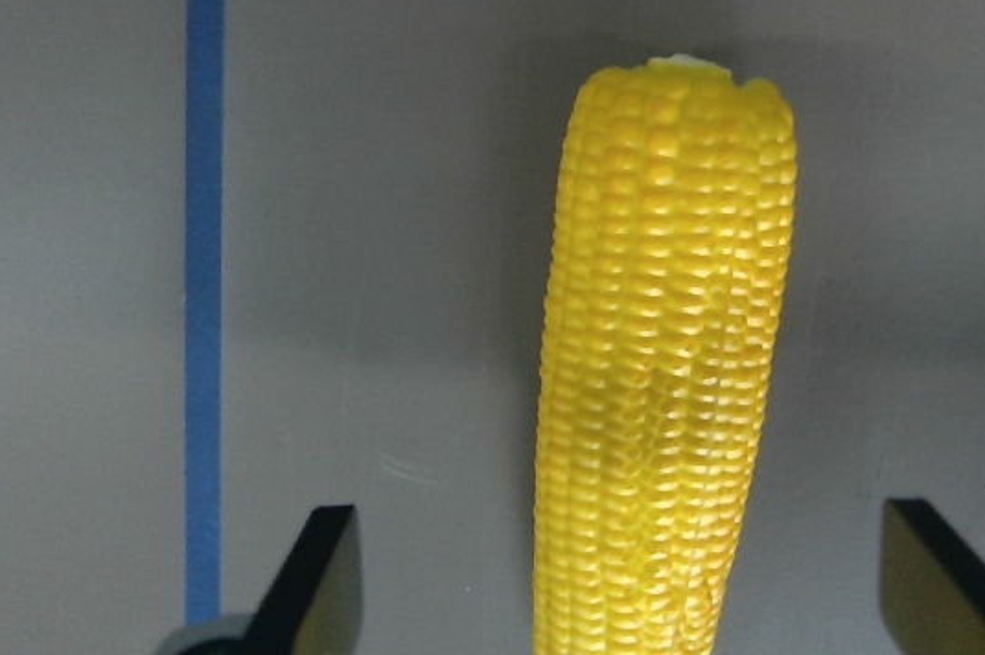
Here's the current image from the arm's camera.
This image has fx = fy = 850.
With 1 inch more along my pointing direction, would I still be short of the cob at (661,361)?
Nope.
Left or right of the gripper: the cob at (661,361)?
Right.
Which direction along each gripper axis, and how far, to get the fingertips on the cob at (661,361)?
Right 1.1 cm; up 2.7 cm; forward 1.4 cm.
